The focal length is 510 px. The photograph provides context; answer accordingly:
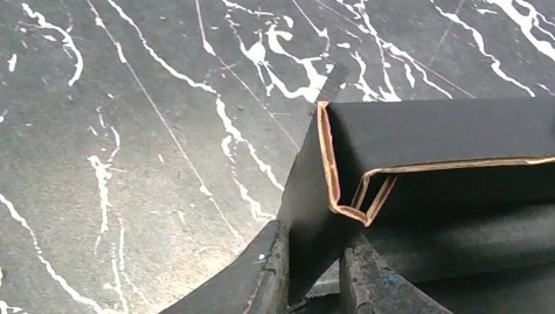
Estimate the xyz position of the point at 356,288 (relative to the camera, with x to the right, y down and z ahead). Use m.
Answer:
(0.015, 0.025, 0.095)

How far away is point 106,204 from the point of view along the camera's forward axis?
0.567 ft

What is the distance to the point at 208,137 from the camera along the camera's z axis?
19.2 cm

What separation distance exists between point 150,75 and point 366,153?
11.9 centimetres

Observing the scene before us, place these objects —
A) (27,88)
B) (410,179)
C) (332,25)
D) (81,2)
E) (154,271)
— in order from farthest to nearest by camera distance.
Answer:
(332,25) → (81,2) → (27,88) → (154,271) → (410,179)

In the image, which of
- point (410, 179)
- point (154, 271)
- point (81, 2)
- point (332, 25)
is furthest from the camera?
point (332, 25)

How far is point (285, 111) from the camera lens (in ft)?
0.669

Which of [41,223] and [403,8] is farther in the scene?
[403,8]

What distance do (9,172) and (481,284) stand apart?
0.173 meters

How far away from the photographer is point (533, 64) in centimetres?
24.7

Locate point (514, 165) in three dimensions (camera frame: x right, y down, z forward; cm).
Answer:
(5.3, 0.2, 10.9)

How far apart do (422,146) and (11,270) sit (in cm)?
12.8

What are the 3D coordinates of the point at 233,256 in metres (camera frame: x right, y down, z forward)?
(-0.015, 0.034, 0.173)

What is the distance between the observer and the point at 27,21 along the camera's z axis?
0.199 meters

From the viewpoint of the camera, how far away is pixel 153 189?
0.585 ft

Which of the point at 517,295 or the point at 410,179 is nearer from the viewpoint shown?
the point at 410,179

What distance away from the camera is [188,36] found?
0.211 meters

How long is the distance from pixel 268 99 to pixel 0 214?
0.101 metres

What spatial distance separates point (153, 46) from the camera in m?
0.205

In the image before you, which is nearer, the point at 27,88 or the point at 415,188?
the point at 415,188

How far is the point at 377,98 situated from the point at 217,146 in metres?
0.073

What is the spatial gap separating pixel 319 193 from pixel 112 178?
8.9 cm

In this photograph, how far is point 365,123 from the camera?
0.368ft
